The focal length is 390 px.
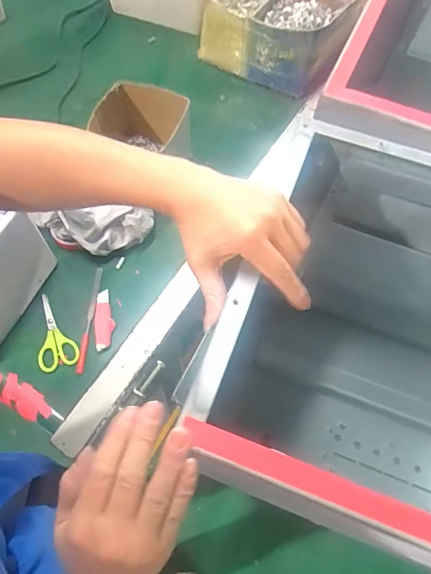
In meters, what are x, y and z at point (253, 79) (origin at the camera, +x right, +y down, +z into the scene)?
(0.072, -0.422, 0.863)

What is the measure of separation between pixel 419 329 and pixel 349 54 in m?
0.373

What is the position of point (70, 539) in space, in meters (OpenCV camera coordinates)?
(-0.089, 0.155, 0.219)

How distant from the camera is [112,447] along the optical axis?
9.13 inches

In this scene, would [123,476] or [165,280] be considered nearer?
[123,476]

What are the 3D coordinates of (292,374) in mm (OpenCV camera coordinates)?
(106, 129, 554)

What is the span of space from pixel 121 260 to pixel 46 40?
0.522 metres

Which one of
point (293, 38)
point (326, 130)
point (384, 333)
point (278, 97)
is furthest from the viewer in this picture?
point (278, 97)

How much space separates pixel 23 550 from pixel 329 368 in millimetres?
429

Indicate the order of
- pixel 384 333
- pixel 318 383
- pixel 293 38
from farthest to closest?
pixel 293 38, pixel 384 333, pixel 318 383

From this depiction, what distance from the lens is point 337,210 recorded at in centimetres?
49.3

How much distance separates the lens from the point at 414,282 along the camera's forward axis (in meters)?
0.508

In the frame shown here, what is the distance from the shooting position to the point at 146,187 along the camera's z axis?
0.303m

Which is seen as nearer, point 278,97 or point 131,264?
point 131,264

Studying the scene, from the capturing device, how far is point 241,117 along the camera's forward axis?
0.907 m

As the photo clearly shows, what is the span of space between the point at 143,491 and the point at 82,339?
389mm

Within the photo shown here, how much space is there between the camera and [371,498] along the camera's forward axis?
0.225 meters

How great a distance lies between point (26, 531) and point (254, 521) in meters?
0.949

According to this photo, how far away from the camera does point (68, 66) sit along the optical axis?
85.0cm

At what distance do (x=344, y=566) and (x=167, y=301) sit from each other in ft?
3.378

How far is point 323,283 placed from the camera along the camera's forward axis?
552 mm

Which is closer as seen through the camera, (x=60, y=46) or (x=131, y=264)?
(x=131, y=264)

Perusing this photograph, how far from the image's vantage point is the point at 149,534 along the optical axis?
8.66 inches
